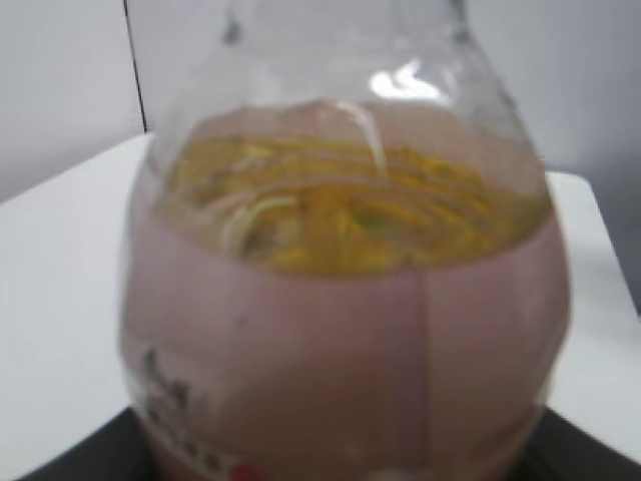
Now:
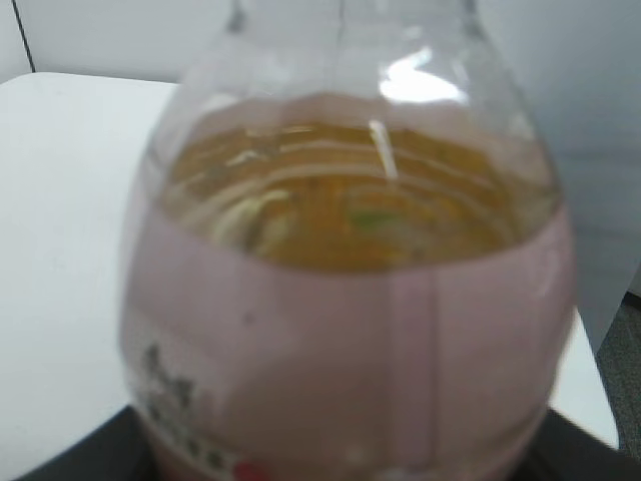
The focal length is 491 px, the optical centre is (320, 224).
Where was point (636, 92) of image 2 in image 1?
out of view
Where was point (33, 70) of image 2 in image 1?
[145, 130]
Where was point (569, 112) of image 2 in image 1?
out of view
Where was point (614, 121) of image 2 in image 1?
out of view
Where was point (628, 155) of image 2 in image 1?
out of view
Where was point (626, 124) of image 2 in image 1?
out of view
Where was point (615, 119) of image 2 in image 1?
out of view
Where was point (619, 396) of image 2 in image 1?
out of view
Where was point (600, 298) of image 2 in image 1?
out of view
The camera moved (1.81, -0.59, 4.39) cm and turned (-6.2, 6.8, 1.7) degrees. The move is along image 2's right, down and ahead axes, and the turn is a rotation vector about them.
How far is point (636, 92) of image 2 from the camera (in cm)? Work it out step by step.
In image 1: out of view, so can't triangulate
Depth by eye ≈ 41.4 cm
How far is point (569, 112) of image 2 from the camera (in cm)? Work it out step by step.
In image 1: out of view, so can't triangulate
Depth by eye ≈ 43.8 cm
